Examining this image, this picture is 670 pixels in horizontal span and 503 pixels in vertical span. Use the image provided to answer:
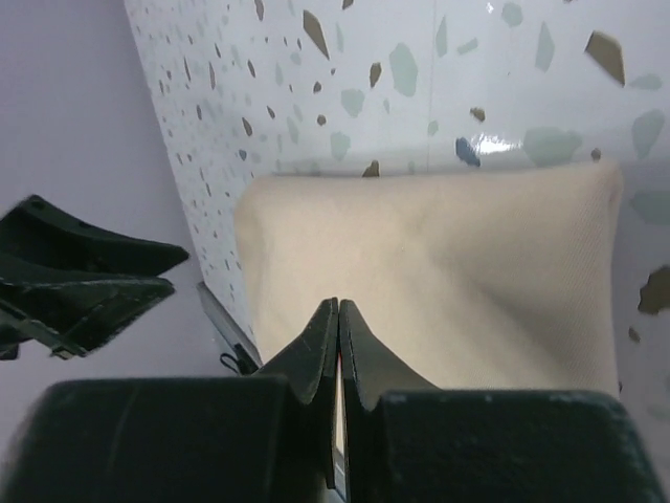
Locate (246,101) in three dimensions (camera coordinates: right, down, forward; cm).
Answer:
(-8.2, -13.3, 34.9)

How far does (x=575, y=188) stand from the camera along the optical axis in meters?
0.122

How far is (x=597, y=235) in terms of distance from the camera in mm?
120

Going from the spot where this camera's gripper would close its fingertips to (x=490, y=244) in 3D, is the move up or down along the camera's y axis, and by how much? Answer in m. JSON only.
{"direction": "up", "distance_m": 0.022}

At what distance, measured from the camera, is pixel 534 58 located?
0.144m

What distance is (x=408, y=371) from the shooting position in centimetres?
8.0

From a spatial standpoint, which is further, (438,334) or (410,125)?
(410,125)

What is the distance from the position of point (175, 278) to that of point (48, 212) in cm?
54.8

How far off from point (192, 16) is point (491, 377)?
401 millimetres

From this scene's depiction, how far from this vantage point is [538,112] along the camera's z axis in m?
0.150

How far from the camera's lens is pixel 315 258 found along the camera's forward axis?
0.780ft

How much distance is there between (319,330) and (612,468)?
0.273 feet

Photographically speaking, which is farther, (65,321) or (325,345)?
(65,321)

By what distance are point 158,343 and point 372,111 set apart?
803 mm

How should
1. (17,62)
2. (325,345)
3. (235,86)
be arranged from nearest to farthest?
(325,345), (235,86), (17,62)

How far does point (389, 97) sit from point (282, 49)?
10.9 centimetres

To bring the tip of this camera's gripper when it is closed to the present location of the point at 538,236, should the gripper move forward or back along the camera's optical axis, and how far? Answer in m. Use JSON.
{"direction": "back", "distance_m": 0.021}

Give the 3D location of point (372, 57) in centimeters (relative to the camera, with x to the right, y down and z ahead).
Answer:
(1.5, -10.2, 20.9)

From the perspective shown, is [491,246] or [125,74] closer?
[491,246]

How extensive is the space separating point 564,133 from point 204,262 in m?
0.681

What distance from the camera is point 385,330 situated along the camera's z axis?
19.6cm

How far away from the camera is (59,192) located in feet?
2.092

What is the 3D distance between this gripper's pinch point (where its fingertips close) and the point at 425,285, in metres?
0.041

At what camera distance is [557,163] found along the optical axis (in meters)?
0.152

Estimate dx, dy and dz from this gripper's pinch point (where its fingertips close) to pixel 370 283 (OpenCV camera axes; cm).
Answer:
(1.4, -0.6, 4.9)

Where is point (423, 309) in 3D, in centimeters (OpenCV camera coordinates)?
(3.4, 2.2, 17.3)

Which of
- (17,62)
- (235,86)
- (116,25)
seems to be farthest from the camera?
(116,25)
